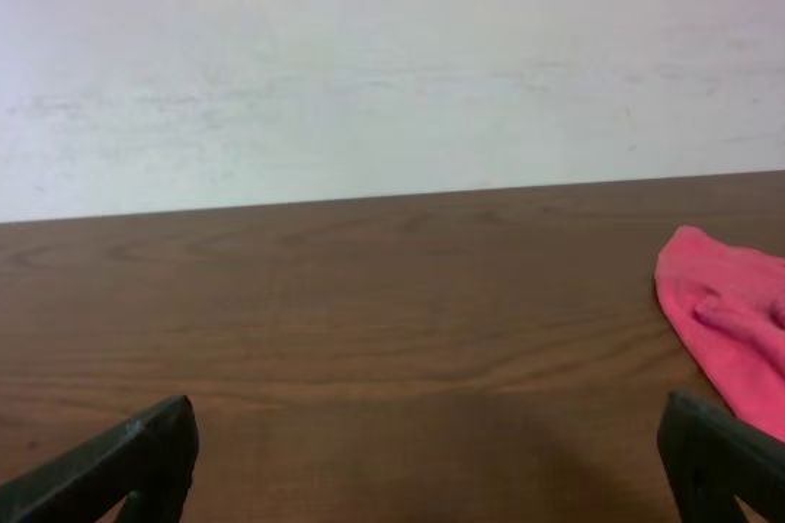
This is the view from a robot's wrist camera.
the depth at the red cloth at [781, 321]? roughly 36.3 cm
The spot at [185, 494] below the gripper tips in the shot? yes
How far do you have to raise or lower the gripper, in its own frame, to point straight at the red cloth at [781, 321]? down by 12.4 cm
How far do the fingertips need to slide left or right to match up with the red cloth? right by 27.7 cm
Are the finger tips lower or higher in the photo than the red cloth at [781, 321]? lower
